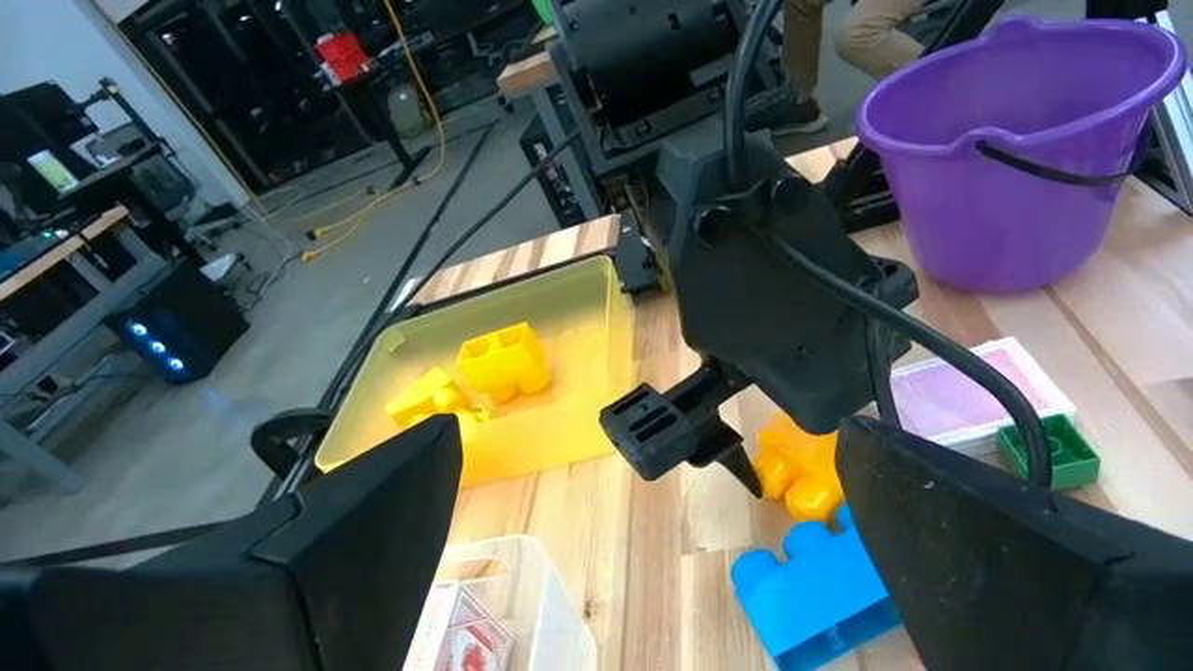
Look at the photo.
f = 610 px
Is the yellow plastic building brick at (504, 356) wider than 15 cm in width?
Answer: no
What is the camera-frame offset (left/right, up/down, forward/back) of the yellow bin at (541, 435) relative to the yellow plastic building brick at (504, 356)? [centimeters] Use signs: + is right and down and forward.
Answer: [3.9, 5.5, -7.6]
